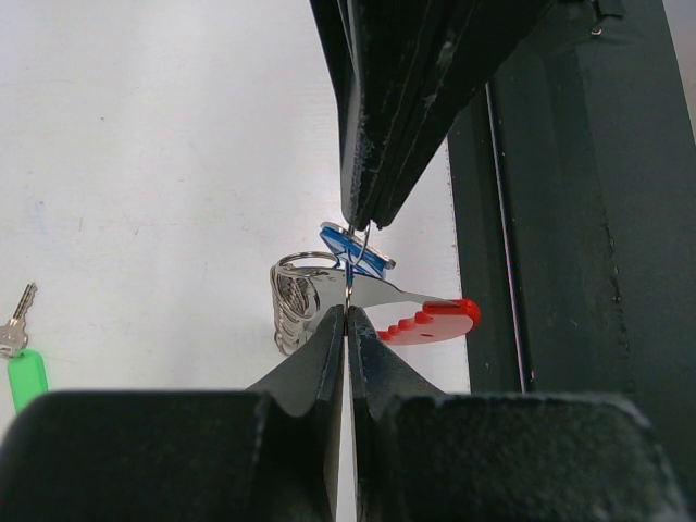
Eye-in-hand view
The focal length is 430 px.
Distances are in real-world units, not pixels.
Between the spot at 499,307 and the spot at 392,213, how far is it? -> about 7.9 in
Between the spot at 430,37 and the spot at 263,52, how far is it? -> about 11.9 in
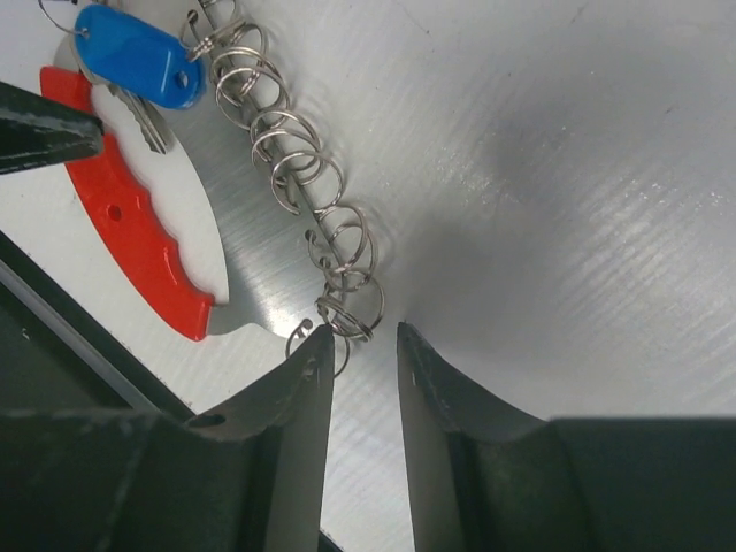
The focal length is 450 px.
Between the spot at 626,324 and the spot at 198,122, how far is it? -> about 6.0 in
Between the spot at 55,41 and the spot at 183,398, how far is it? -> about 5.9 in
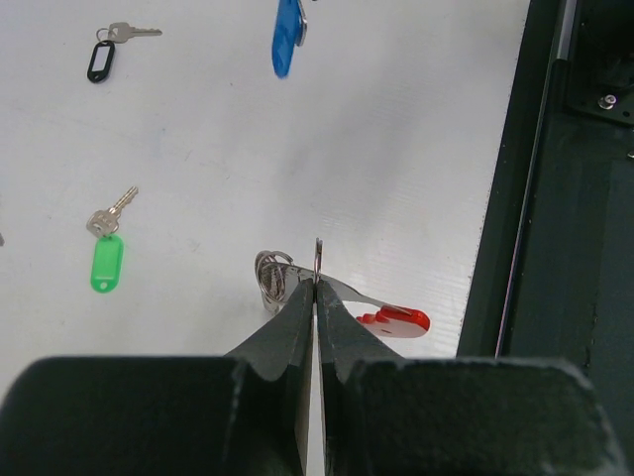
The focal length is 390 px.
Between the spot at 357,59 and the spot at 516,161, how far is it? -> about 7.1 in
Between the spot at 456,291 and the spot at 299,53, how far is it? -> about 10.6 in
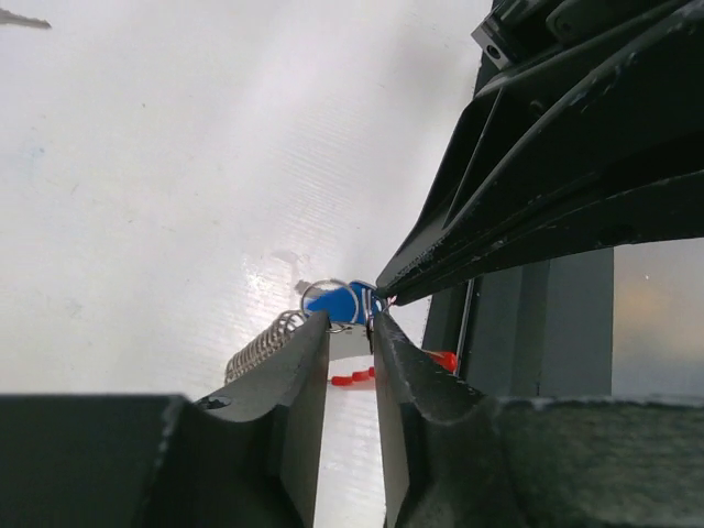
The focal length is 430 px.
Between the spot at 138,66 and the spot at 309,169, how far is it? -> about 6.2 in
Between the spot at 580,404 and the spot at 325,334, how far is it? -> about 4.3 in
